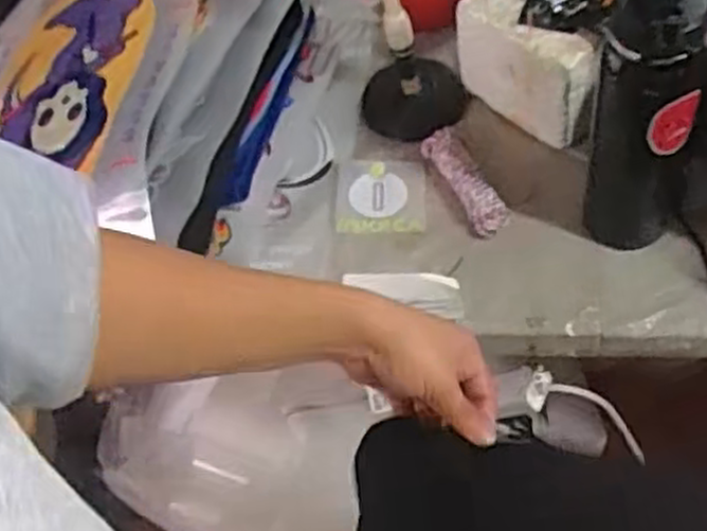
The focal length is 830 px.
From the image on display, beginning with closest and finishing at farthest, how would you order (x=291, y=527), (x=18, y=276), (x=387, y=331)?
(x=18, y=276) < (x=387, y=331) < (x=291, y=527)

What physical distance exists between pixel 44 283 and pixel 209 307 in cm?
11.2

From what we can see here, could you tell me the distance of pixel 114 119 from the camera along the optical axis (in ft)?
2.542

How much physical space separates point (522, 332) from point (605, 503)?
0.627 feet

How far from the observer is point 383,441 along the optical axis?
592mm

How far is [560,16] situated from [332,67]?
28.6 centimetres

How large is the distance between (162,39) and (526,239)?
1.289ft

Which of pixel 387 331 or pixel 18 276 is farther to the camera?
pixel 387 331

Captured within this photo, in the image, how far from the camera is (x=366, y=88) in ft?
3.071

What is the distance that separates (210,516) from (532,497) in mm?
470

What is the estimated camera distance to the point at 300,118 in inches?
35.26

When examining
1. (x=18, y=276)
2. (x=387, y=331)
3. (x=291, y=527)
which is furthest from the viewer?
(x=291, y=527)

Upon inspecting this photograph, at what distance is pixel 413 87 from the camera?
85.8 centimetres

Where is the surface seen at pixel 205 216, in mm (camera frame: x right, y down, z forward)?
(-132, -45, 803)

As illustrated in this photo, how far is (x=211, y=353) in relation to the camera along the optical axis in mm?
507

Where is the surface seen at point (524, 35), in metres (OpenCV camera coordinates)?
(0.162, -0.215, 0.759)

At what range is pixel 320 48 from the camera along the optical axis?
0.940 m

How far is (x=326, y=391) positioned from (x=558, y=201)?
379 millimetres

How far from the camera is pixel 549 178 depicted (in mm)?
809

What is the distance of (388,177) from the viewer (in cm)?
83.3

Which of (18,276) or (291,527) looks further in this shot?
(291,527)

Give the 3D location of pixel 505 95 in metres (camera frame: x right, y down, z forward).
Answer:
(0.156, -0.172, 0.826)
